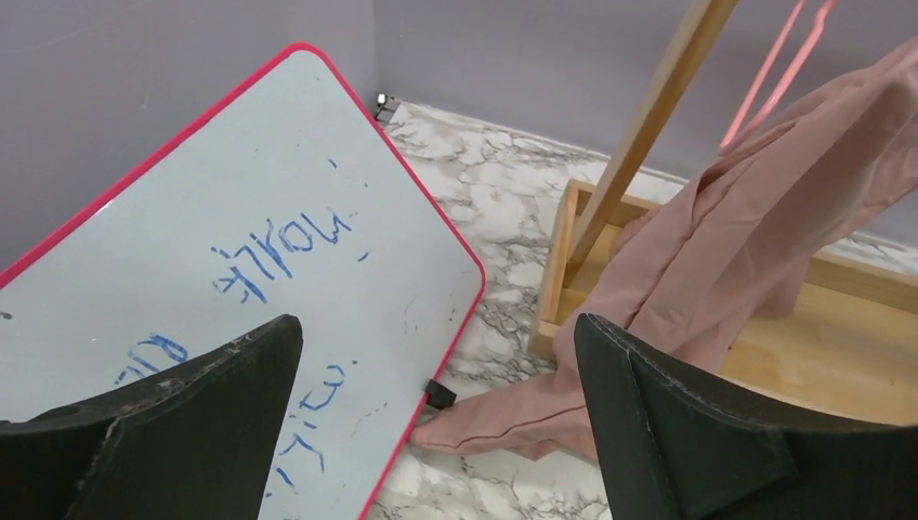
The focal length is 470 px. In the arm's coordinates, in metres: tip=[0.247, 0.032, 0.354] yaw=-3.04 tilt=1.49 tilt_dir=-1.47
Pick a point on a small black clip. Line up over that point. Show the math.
Small black clip: pixel (441, 395)
Where the gripper would land: (409, 501)
Error right in the image ≈ 0.024 m
Error up in the image ≈ 0.084 m
Image right, in the arm's axes = (cos(yaw), sin(yaw)) = (cos(-3.04), sin(-3.04)) = (-0.995, -0.101)
Image up, in the arm's axes = (-sin(yaw), cos(yaw)) = (0.101, -0.995)
Move = error right × image right + error up × image up = 0.024 × (-0.995, -0.101) + 0.084 × (0.101, -0.995) = (-0.015, -0.086) m
Target = tip + move = (0.247, 0.032) + (-0.015, -0.086) = (0.232, -0.054) m
Distance to move = √((-0.015)² + (-0.086)²) = 0.087 m
Lined up already (within 0.02 m)? 0.087 ≥ 0.02, so no
